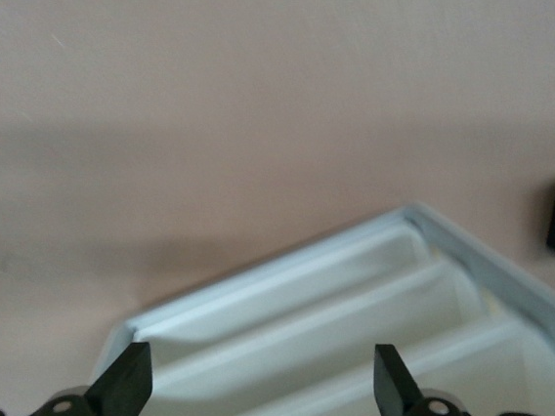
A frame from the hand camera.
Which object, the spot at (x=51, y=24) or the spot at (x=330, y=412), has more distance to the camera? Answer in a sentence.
When the spot at (x=51, y=24) and the spot at (x=330, y=412) are compared by camera distance, the farther is the spot at (x=51, y=24).

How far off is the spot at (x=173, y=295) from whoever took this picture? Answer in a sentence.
The spot at (x=173, y=295) is at a depth of 34.0 centimeters.

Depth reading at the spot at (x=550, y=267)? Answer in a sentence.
Along the camera's viewing axis, the spot at (x=550, y=267) is 36.7 centimeters out.

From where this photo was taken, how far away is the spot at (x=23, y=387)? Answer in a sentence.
The spot at (x=23, y=387) has a depth from the camera of 36.1 centimeters.

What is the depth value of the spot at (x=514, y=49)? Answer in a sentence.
In this image, the depth of the spot at (x=514, y=49) is roughly 29.0 centimeters.

